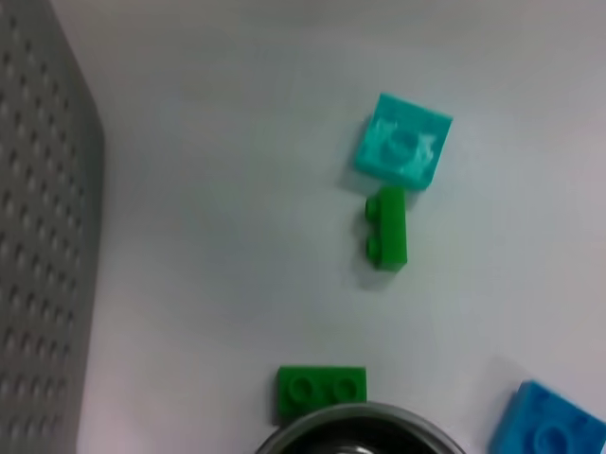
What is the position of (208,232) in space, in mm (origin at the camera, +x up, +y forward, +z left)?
(0, 226, 35)

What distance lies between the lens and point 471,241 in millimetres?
232

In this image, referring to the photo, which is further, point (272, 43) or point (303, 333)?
point (272, 43)

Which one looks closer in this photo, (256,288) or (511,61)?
(256,288)

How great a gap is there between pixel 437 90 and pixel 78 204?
155 millimetres

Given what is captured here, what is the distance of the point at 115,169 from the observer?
23.1 centimetres

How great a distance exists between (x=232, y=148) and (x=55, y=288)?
92 millimetres

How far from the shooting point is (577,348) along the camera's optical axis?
0.222 metres

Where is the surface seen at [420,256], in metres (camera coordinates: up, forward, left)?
(-0.010, 0.229, -0.049)

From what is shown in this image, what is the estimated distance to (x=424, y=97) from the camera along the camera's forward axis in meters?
0.250

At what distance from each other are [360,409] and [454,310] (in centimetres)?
5.8

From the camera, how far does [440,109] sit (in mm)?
248

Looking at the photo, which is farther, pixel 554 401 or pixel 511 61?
pixel 511 61

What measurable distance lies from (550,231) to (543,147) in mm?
37

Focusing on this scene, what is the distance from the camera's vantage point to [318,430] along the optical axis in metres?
0.190

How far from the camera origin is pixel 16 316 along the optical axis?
0.148m

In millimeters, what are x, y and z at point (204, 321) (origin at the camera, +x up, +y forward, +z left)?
(-34, 216, 35)

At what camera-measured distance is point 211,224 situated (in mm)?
227

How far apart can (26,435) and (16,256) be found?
0.173ft

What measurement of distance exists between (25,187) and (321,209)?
0.114 m

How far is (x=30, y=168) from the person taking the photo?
155mm
